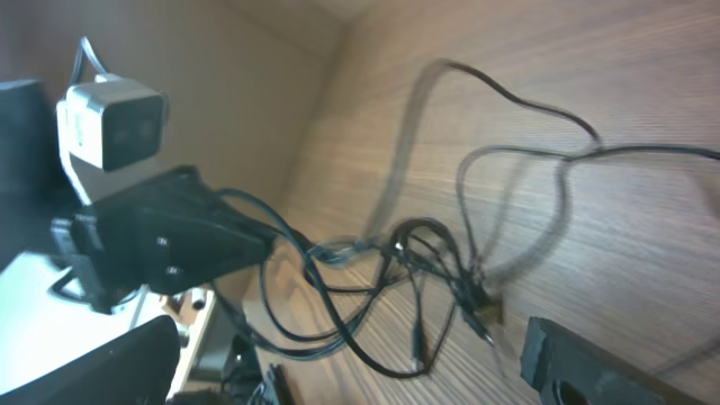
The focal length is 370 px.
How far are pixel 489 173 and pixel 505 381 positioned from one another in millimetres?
173

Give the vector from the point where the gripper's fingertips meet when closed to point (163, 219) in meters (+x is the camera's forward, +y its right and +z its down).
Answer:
(0.108, -0.108, -0.024)

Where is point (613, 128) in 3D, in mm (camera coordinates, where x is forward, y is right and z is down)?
(246, 175, -49)

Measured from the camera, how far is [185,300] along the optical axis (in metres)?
2.032

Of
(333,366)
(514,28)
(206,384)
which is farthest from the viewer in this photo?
(206,384)

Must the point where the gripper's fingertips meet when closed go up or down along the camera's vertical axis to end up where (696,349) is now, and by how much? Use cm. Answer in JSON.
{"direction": "down", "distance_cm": 3.7}

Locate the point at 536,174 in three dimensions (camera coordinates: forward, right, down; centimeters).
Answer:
(29.0, 14.3, -2.1)

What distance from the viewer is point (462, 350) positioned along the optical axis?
0.977 ft

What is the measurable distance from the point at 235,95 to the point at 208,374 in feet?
6.399

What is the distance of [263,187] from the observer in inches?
36.53

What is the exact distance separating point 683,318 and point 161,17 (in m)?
0.950

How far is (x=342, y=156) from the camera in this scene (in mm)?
668

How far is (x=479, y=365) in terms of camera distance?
0.913 feet

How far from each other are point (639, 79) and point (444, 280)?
0.214 meters

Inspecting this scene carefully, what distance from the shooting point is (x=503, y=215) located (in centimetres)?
30.6

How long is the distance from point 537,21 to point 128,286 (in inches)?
15.75

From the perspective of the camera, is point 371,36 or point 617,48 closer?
point 617,48

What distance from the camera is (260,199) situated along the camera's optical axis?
3.048ft

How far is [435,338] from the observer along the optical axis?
327 mm

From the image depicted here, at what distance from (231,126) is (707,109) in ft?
2.753

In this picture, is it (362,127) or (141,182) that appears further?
(362,127)

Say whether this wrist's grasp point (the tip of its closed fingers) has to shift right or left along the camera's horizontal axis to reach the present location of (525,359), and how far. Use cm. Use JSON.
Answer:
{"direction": "right", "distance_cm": 4.5}

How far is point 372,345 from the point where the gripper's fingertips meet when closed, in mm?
337

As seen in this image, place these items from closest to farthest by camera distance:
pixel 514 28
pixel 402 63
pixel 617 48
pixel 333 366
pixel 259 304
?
pixel 617 48 < pixel 514 28 < pixel 333 366 < pixel 402 63 < pixel 259 304

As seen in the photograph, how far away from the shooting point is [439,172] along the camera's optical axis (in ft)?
1.316

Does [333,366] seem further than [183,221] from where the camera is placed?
Yes

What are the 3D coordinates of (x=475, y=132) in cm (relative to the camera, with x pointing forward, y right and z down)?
(37.1, 12.1, -7.0)
